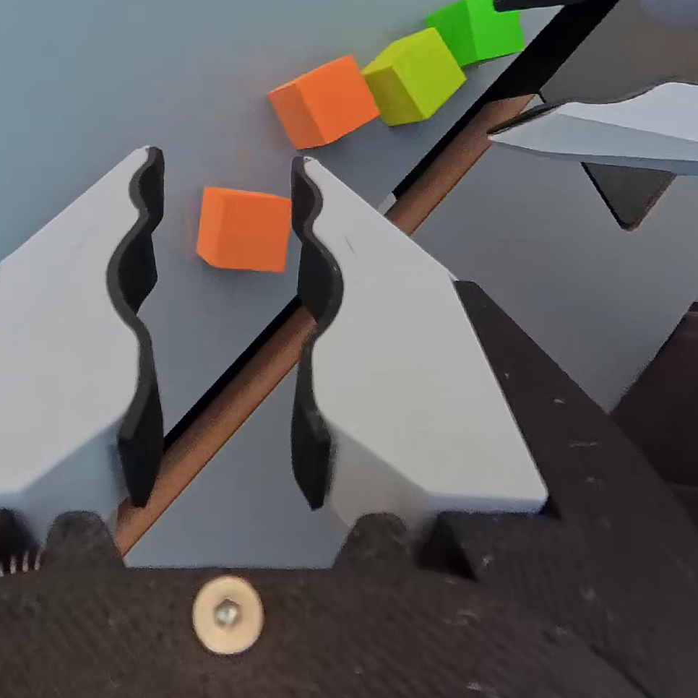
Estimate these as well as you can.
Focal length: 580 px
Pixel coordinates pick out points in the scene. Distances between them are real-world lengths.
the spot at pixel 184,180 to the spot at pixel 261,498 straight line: 12.9 cm
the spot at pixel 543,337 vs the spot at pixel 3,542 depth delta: 24.8 cm
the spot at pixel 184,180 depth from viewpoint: 19.9 cm
